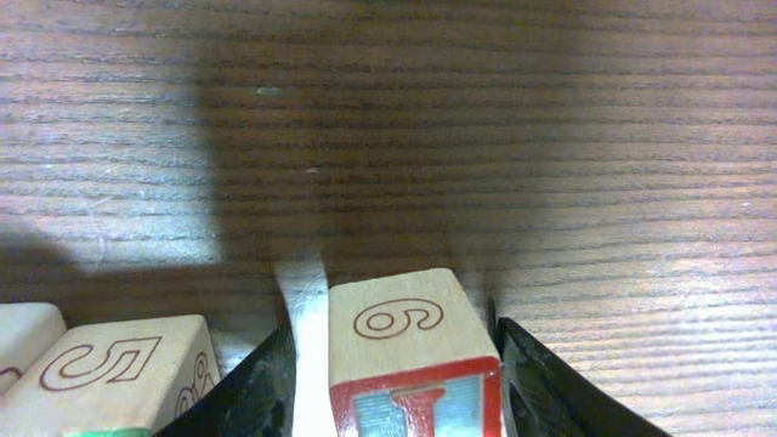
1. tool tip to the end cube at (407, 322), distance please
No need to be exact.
I'd put it at 2cm.
